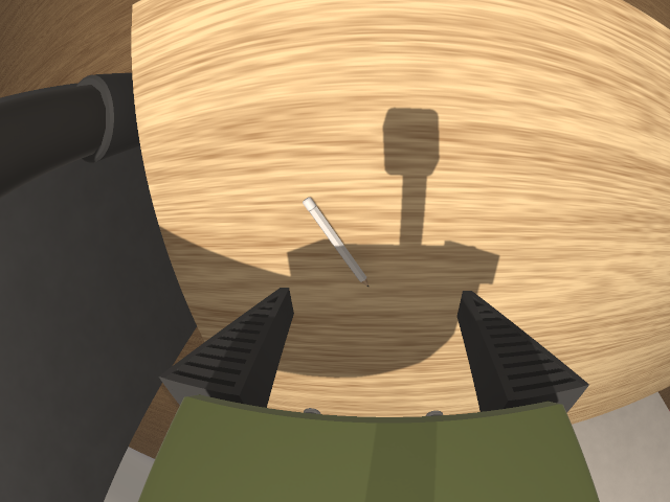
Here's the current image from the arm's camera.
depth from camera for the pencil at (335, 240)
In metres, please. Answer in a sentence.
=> The camera's distance to the pencil at (335, 240) comes out to 0.236 meters.
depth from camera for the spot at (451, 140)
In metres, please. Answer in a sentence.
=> The camera's distance to the spot at (451, 140) comes out to 0.191 meters.
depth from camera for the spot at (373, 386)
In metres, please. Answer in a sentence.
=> The camera's distance to the spot at (373, 386) comes out to 0.337 meters.
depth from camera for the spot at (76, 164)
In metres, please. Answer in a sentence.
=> The camera's distance to the spot at (76, 164) comes out to 0.381 meters.
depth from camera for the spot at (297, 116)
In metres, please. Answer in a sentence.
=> The camera's distance to the spot at (297, 116) comes out to 0.199 meters.
